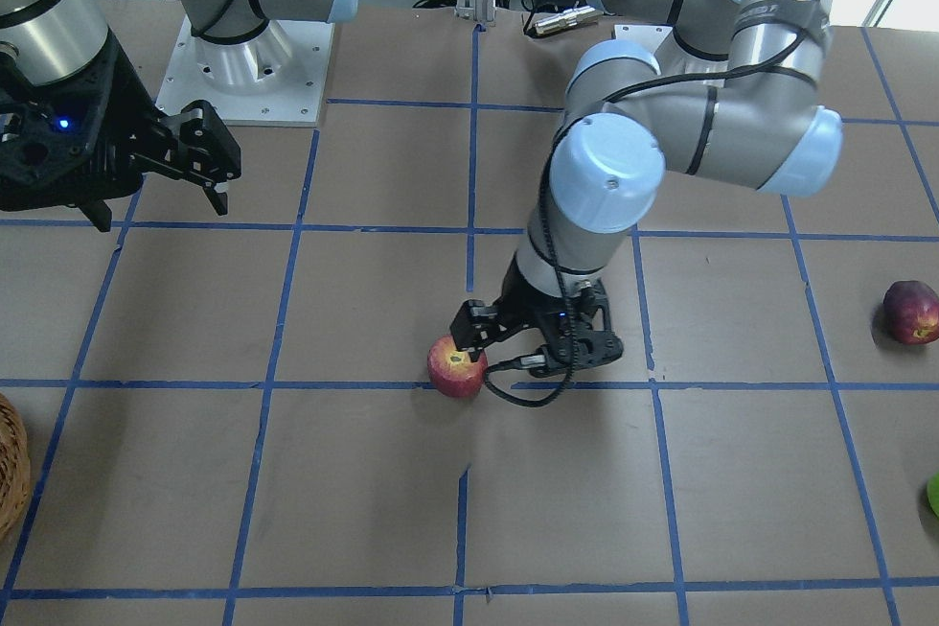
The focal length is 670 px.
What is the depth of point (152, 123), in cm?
45.5
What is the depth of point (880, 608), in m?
0.745
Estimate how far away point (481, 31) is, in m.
1.173
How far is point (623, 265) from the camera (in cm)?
95.2
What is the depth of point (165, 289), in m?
0.901
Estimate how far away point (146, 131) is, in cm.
45.8
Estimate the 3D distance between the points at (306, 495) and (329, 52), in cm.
73.6
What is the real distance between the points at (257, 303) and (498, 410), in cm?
35.9
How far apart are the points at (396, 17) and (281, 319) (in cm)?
60.6
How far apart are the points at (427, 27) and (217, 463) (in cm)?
79.5
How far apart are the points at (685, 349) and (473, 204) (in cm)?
36.9
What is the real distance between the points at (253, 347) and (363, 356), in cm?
14.3
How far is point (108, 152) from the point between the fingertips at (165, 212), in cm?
17.4
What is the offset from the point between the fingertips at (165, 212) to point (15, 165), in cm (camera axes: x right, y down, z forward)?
1.6, -0.6, -18.2
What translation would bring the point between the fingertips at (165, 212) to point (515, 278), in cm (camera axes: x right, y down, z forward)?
28.7, 5.4, 3.5
